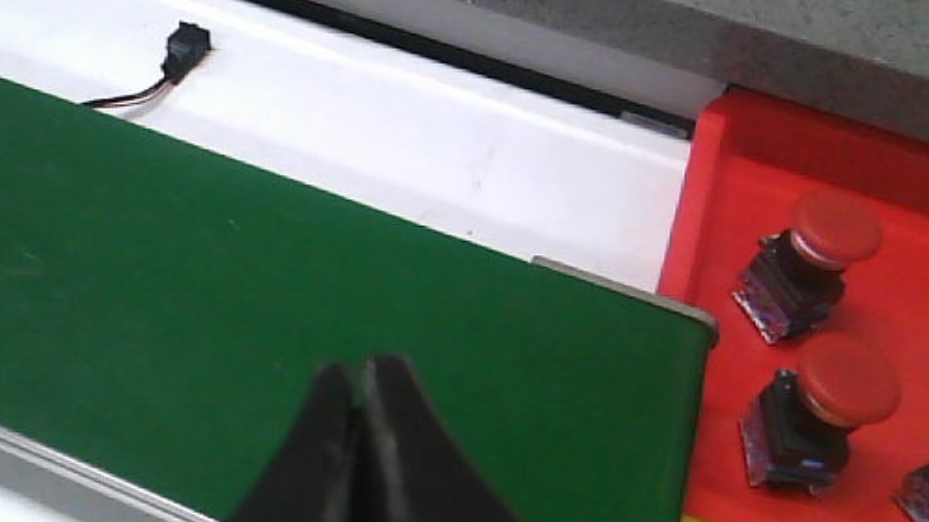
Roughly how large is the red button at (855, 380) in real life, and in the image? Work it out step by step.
True size ~ 3.6 cm
Edges: (799, 380), (898, 380)
Size in pixels = 898 - 799 = 99 px
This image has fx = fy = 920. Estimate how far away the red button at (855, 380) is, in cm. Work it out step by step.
Distance = focal length * true size / size in pixels = 920 * 3.6 / 99 = 33.5 cm
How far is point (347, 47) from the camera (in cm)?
56.8
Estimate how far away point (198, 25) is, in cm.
57.3
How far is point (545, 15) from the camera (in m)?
0.500
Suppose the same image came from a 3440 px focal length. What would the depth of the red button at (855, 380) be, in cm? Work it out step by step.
Distance = focal length * true size / size in pixels = 3440 * 3.6 / 99 = 125.1 cm
